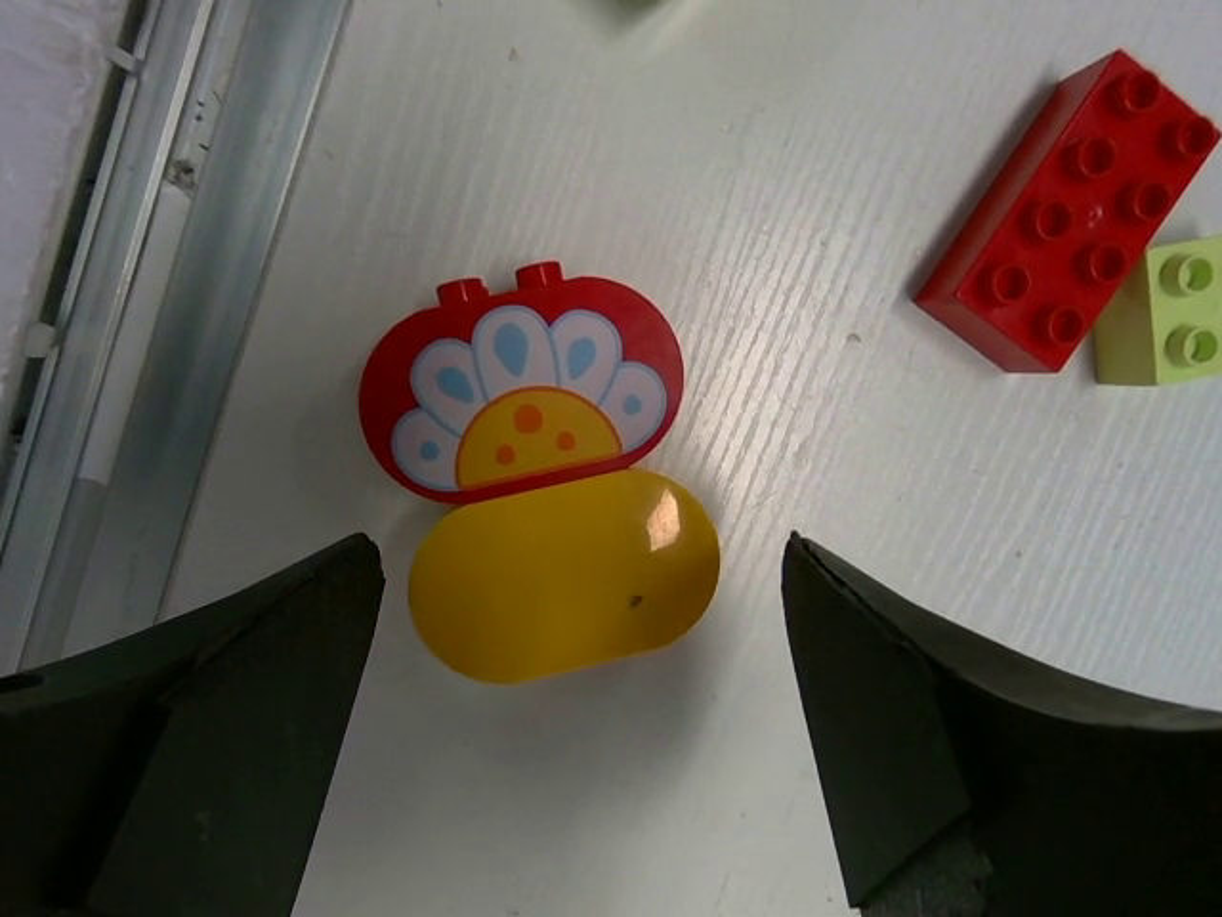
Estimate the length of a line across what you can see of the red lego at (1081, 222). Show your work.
Physical size ≈ 3.6 cm
Edge pixels: (1003, 169), (1137, 260)
Apparent size = √((1137 − 1003)² + (260 − 169)²) = 162 px
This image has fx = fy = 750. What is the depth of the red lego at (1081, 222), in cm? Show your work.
Distance = focal length × physical size / apparent size = 750 × 3.6 / 162 = 16.7 cm
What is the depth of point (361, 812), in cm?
18.6
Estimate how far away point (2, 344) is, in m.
0.160
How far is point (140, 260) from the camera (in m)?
0.165
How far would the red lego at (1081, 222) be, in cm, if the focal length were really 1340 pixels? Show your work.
Distance = focal length × physical size / apparent size = 1340 × 3.6 / 162 = 29.8 cm
